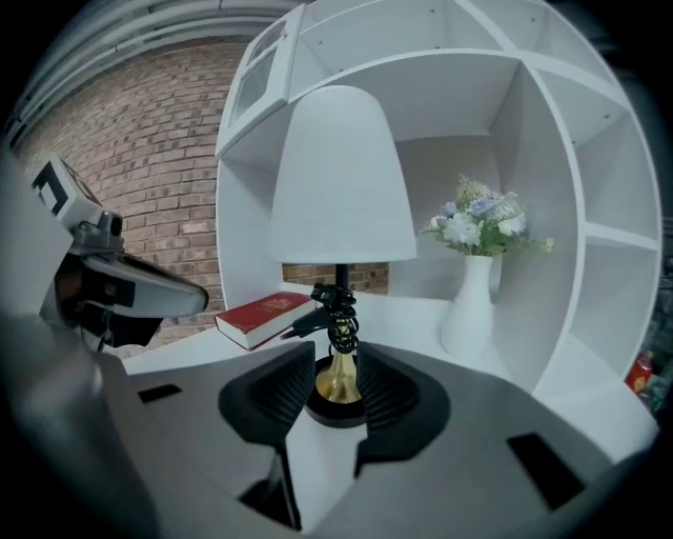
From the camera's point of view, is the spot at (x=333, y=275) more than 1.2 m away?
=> No.
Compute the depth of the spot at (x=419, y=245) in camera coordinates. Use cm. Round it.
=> 74 cm.
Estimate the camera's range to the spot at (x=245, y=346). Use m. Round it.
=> 0.30 m.
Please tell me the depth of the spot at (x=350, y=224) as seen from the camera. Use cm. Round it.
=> 10 cm.
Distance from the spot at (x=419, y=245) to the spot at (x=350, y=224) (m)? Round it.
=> 0.75 m.
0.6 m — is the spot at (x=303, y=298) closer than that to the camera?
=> Yes.
